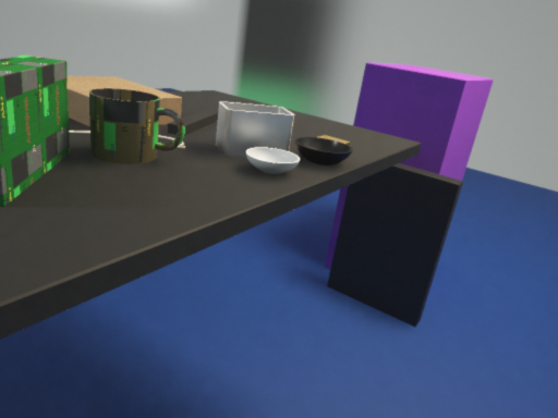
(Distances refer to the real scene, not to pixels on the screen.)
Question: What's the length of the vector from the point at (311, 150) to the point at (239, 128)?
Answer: 0.121 m.

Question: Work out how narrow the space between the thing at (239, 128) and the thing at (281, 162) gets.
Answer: 0.031 m.

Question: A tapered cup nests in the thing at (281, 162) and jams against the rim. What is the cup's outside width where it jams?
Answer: 0.077 m.

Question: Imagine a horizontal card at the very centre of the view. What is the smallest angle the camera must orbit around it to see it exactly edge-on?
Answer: 22 degrees.

